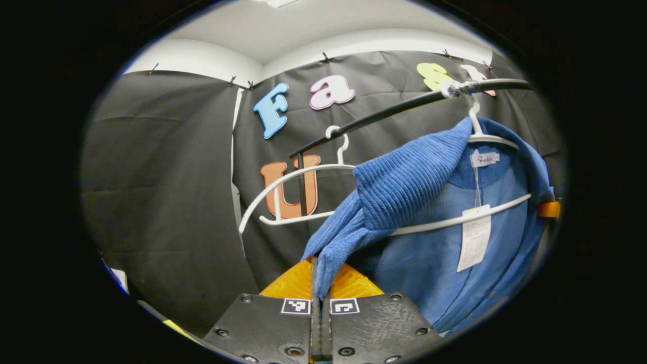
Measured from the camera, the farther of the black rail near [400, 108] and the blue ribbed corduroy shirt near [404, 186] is the black rail.
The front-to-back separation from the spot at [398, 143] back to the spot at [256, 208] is 19.4 cm.
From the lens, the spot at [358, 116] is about 55.4 cm away.
